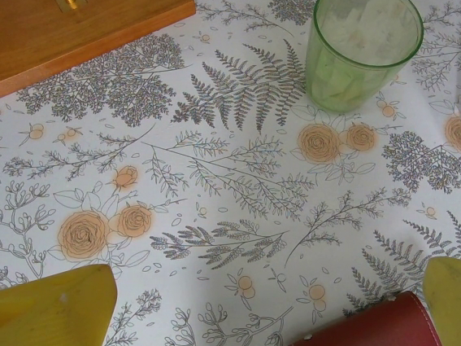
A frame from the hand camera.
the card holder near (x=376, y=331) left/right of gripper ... right
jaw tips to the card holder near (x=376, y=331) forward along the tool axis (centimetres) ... 8
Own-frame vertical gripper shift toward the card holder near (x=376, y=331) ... down
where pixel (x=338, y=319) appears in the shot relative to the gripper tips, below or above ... below
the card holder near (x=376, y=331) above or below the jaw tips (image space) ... below
